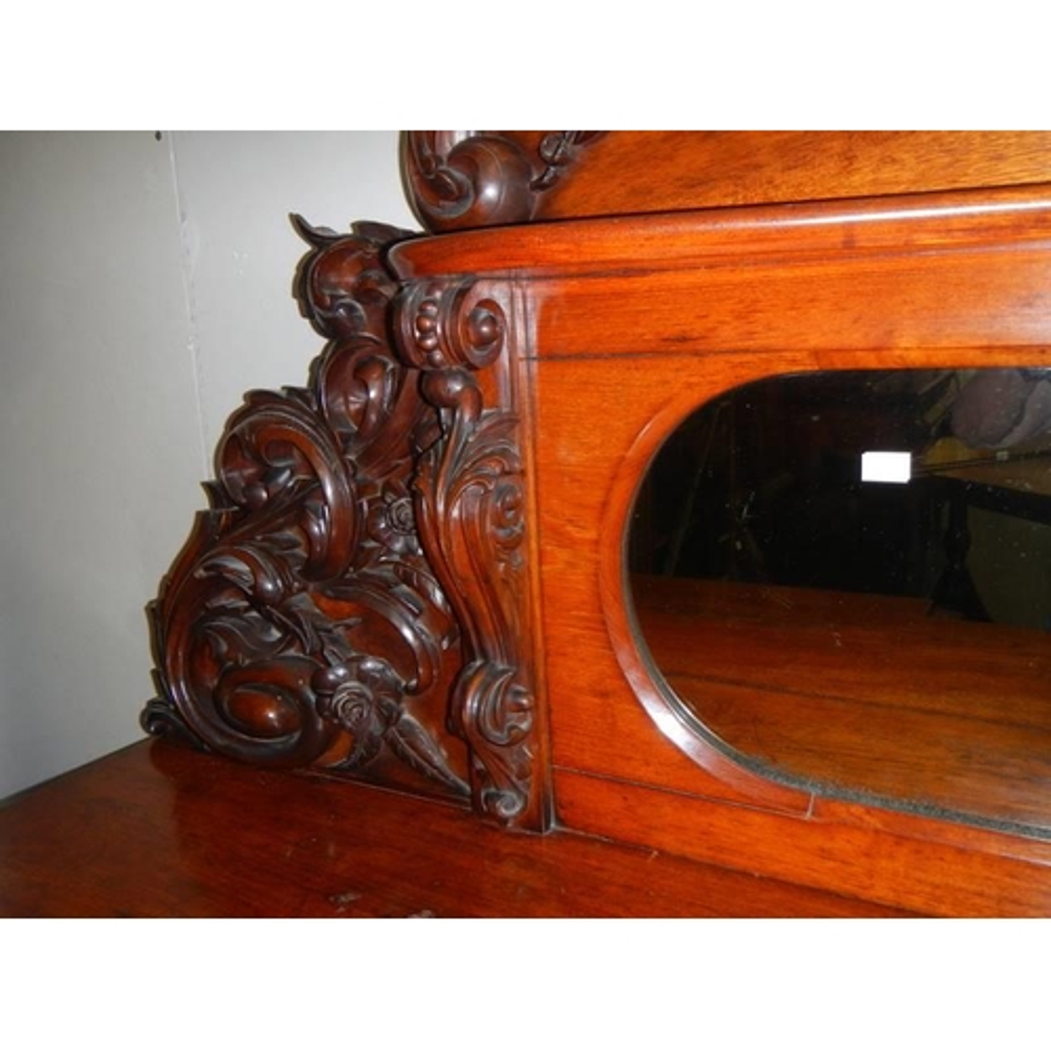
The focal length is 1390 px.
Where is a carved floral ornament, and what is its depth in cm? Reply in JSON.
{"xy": [362, 551], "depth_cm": 111.0}
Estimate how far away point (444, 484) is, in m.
0.98
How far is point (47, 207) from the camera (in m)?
1.37
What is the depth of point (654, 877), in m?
0.99
